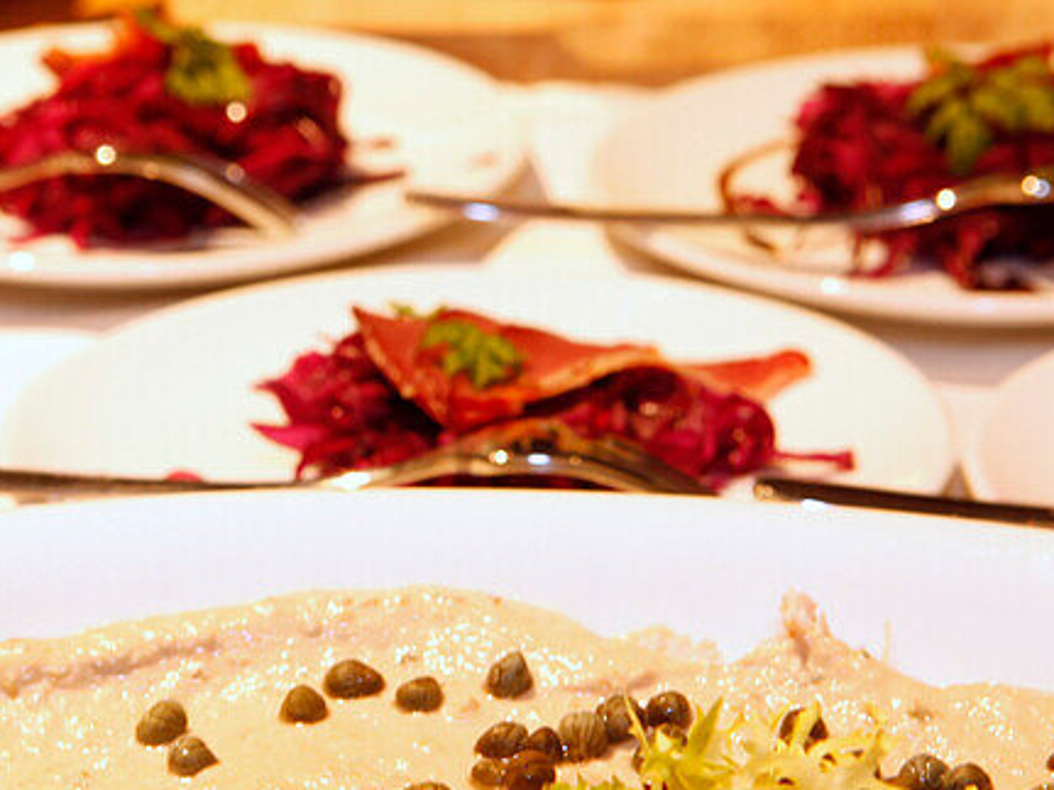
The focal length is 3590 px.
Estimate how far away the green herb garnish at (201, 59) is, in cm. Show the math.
Edges: (137, 16), (249, 101)
Physical size ≈ 3.5 cm
Size in the image = √((249 − 137)² + (101 − 16)²) = 141 px
Distance from the camera = focal length × physical size / size in the image = 3590 × 3.5 / 141 = 89.1 cm
